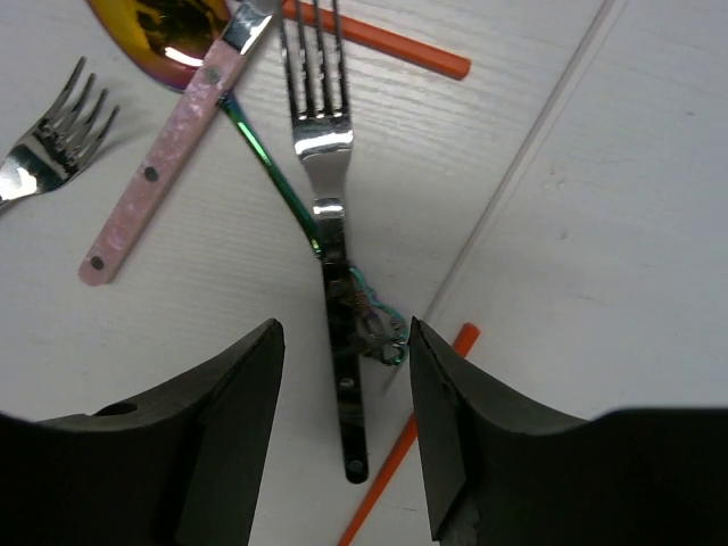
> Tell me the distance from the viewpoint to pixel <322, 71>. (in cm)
around 17.5 centimeters
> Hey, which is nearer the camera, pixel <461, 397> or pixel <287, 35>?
pixel <461, 397>
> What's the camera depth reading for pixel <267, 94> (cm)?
around 17.8 centimeters
